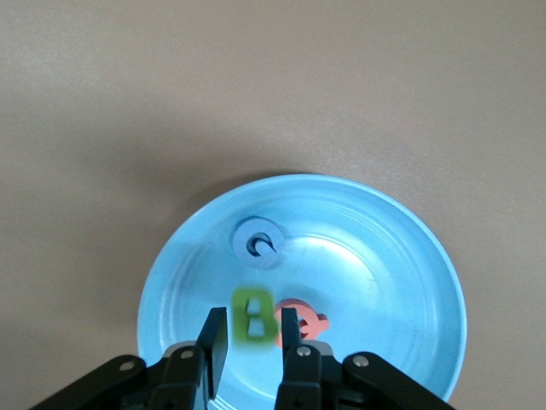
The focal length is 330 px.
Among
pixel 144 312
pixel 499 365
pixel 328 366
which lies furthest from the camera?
pixel 499 365

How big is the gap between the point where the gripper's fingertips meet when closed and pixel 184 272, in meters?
0.063

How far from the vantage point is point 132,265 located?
21.4cm

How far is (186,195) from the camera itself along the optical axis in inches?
8.27

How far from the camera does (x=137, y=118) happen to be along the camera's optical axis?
0.204 metres

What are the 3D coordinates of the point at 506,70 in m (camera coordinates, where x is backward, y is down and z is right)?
(-0.203, -0.084, 0.144)

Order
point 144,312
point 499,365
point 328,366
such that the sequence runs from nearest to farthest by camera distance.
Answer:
point 328,366
point 144,312
point 499,365

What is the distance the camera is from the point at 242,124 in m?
0.206

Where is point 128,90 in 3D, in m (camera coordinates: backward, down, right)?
(-0.202, -0.071, -0.091)

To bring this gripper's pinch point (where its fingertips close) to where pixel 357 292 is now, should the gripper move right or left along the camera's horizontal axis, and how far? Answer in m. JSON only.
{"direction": "right", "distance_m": 0.064}

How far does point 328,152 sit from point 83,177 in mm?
156

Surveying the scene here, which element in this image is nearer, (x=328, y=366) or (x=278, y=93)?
(x=328, y=366)

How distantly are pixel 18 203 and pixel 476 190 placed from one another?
0.295 m

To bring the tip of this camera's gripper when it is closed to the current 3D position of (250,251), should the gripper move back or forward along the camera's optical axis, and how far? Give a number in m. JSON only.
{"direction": "forward", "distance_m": 0.043}

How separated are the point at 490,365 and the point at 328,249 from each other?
0.460 ft

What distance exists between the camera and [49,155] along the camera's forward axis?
20.6 centimetres

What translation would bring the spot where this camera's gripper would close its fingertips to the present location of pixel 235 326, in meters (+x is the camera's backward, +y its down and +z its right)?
(-0.049, 0.018, -0.015)

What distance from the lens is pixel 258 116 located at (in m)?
0.205

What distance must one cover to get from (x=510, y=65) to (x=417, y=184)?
9.2 centimetres

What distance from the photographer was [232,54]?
0.201 m

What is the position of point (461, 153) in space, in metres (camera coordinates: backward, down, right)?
(-0.209, -0.034, 0.119)

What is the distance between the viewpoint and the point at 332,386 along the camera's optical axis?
0.346 ft

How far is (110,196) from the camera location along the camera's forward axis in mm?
210

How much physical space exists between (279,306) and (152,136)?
0.441 feet

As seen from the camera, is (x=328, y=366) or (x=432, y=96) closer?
(x=328, y=366)

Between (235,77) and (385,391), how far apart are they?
0.180 m
